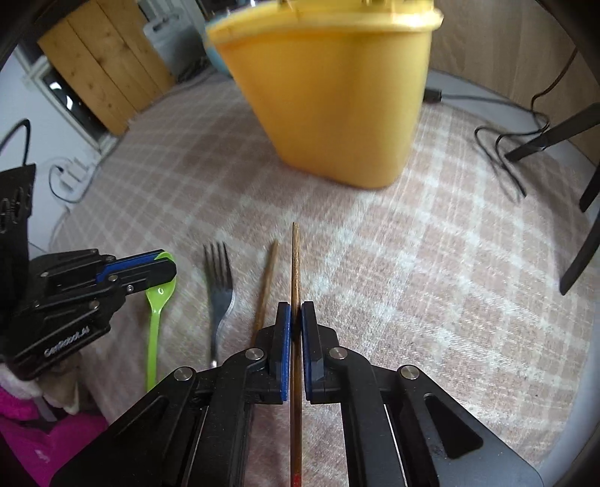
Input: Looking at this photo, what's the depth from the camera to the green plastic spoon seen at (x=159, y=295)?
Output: about 16 cm
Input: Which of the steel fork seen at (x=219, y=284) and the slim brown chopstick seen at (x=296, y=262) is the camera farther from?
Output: the steel fork
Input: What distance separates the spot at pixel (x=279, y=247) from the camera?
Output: about 18 cm
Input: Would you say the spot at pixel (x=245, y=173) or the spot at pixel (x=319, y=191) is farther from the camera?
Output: the spot at pixel (x=245, y=173)
